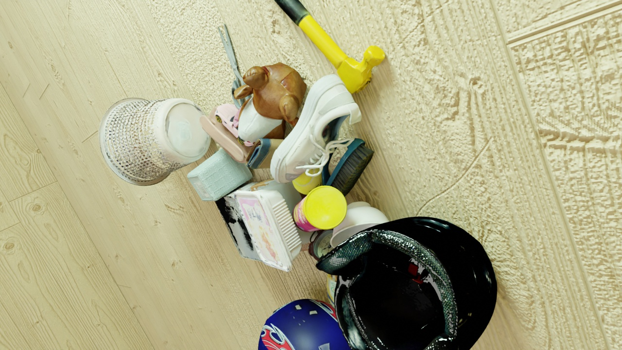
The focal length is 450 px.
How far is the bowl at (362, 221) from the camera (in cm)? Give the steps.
Edges: (329, 242), (385, 215)
Real size ≈ 11.2 cm
Apparent size = √((385 - 329)² + (242 - 215)²) = 62 px
Depth = focal length × real size / apparent size = 450 × 11.2 / 62 = 81.3 cm
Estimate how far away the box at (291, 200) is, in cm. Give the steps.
Edges: (224, 220), (302, 197)
Real size ≈ 18.8 cm
Apparent size = √((302 - 224)² + (220 - 197)²) = 81 px
Depth = focal length × real size / apparent size = 450 × 18.8 / 81 = 104.4 cm
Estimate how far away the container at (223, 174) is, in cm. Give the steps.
Edges: (199, 196), (245, 164)
Real size ≈ 13.2 cm
Apparent size = √((245 - 199)² + (196 - 164)²) = 56 px
Depth = focal length × real size / apparent size = 450 × 13.2 / 56 = 106.1 cm
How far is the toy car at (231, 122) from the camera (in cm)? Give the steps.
Edges: (216, 107), (253, 143)
Real size ≈ 10.9 cm
Apparent size = √((253 - 216)² + (143 - 107)²) = 52 px
Depth = focal length × real size / apparent size = 450 × 10.9 / 52 = 94.3 cm
